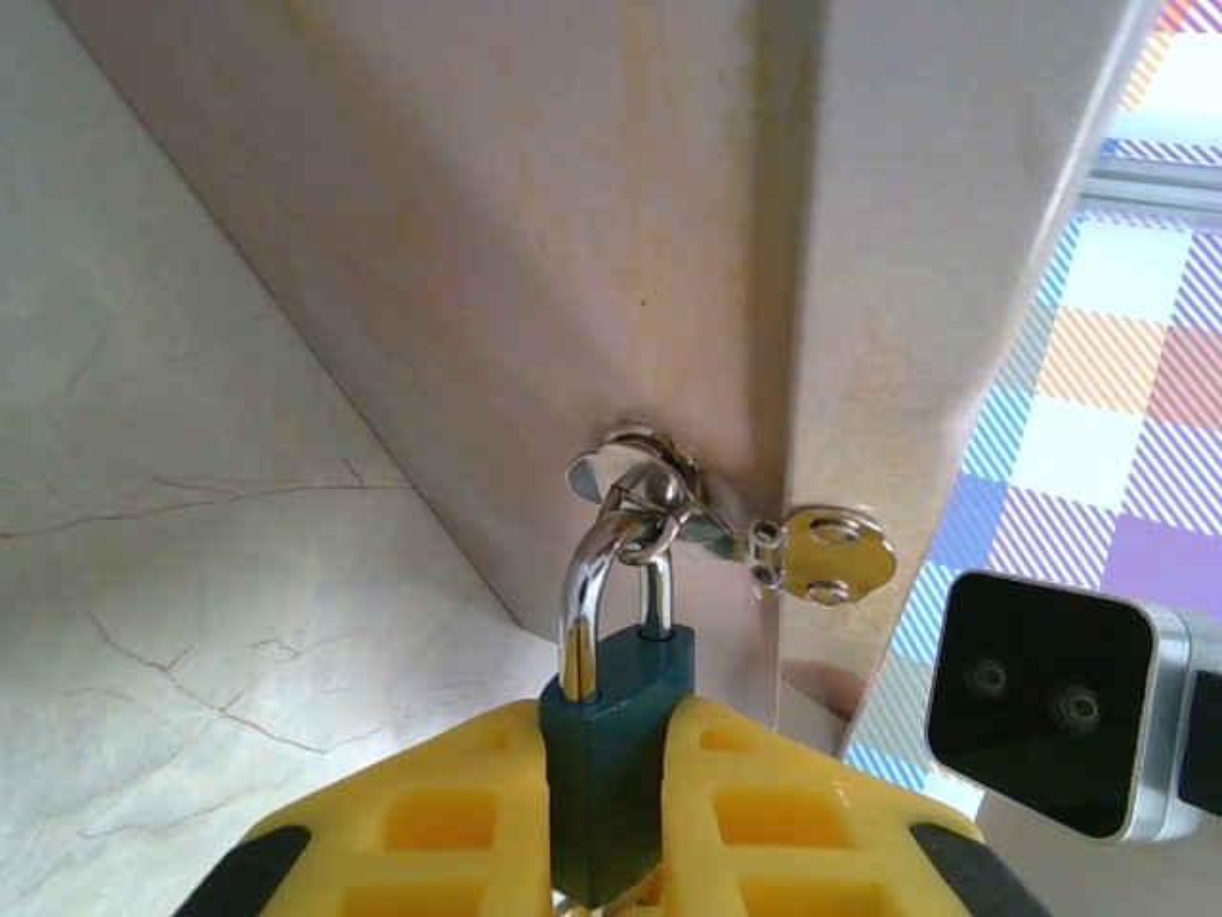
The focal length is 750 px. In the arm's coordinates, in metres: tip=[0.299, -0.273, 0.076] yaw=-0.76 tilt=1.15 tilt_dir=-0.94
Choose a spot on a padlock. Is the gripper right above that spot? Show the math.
Padlock: at (611, 723)
Where the gripper would land: (258, 607)
Gap right in the picture: about -0.005 m, ignoring height (the point only appears right of the landing spot because of the viewpoint)
Gap up in the picture: about 0.014 m, ignoring height (the point only appears below the landing spot because of the viewpoint)
Picture right, in the arm's axes = (cos(yaw), sin(yaw)) = (cos(-0.76), sin(-0.76)) = (0.725, -0.689)
Picture up, in the arm's axes = (-sin(yaw), cos(yaw)) = (0.689, 0.725)
Move = gap right * picture right + gap up * picture up = -0.005 * (0.725, -0.689) + 0.014 * (0.689, 0.725) = (0.006, 0.014) m
Target = tip + move = (0.299, -0.273) + (0.006, 0.014) = (0.305, -0.259) m
Distance to move = sqrt(0.006^2 + 0.014^2) = 0.015 m
Lined up (within 0.02 m)? 0.015 < 0.02, so yes
